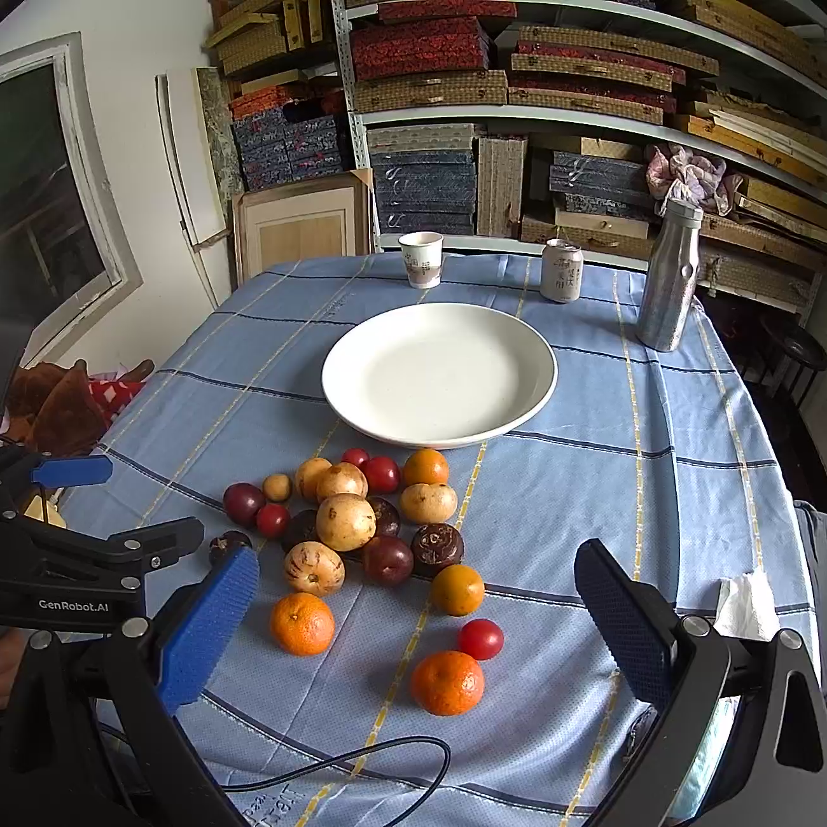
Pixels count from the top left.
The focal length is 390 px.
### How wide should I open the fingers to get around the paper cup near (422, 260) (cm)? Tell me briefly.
For the paper cup near (422, 260), the width is 6 cm.

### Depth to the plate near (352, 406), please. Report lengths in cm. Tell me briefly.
The plate near (352, 406) is at a depth of 41 cm.

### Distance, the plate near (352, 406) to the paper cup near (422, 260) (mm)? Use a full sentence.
A string stretched from the plate near (352, 406) to the paper cup near (422, 260) would measure 315 mm.

